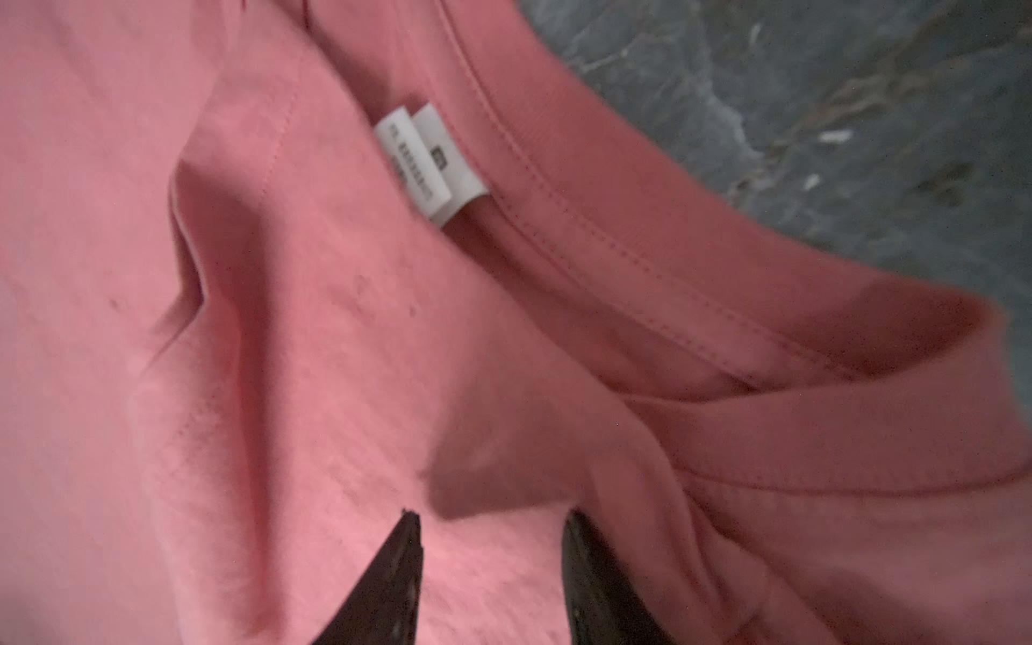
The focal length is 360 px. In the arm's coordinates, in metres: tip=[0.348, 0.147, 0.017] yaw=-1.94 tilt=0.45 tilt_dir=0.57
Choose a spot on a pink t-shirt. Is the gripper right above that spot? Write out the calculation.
Pink t-shirt: pixel (603, 350)
Spot straight below the gripper: (495, 520)
Error right in the picture ≈ 0.025 m
Error up in the picture ≈ 0.046 m
Picture right, in the arm's axes = (cos(yaw), sin(yaw)) = (cos(-1.94), sin(-1.94)) = (-0.361, -0.933)
Picture up, in the arm's axes = (-sin(yaw), cos(yaw)) = (0.933, -0.361)
Move = error right × picture right + error up × picture up = 0.025 × (-0.361, -0.933) + 0.046 × (0.933, -0.361) = (0.034, -0.040) m
Target = tip + move = (0.348, 0.147) + (0.034, -0.040) = (0.382, 0.107) m
Length of the move = √(0.034² + (-0.040)²) = 0.052 m
Lined up (within 0.02 m)? 0.052 ≥ 0.02, so no
